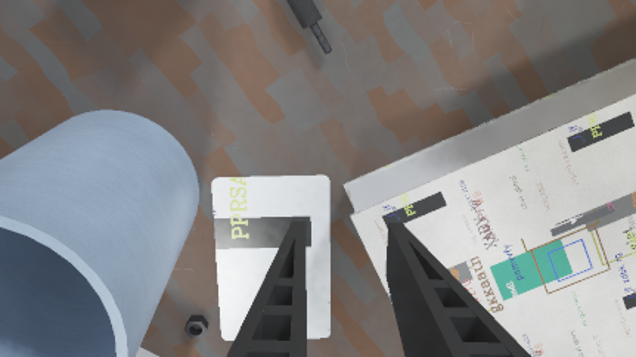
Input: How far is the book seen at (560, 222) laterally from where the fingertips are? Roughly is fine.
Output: 9 centimeters to the right
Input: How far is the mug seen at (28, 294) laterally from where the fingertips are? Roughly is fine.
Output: 12 centimeters to the left
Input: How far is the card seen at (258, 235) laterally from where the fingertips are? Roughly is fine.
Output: 3 centimeters to the left
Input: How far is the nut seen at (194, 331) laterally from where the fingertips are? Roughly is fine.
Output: 6 centimeters to the left
